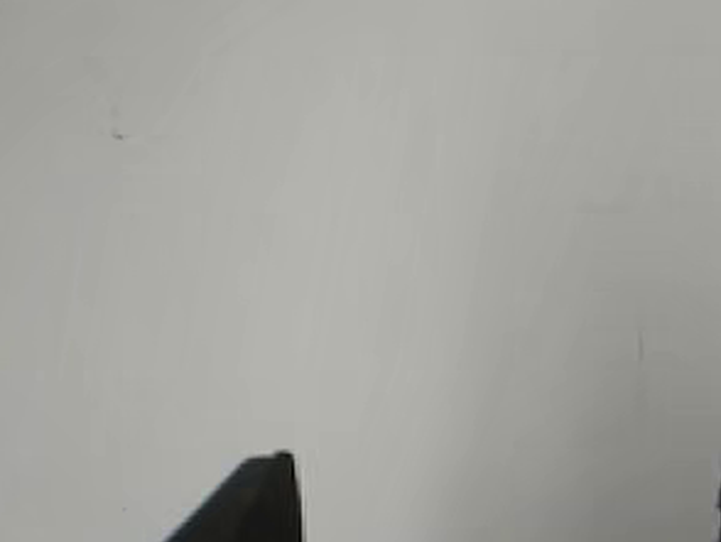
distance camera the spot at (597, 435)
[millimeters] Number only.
324

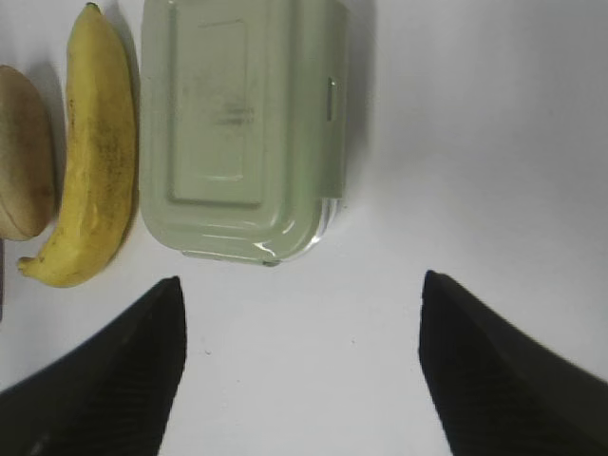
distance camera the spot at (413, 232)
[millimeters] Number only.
233

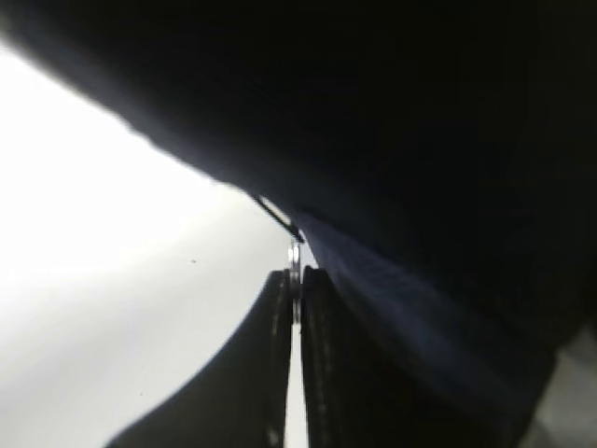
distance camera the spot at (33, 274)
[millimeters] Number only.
225

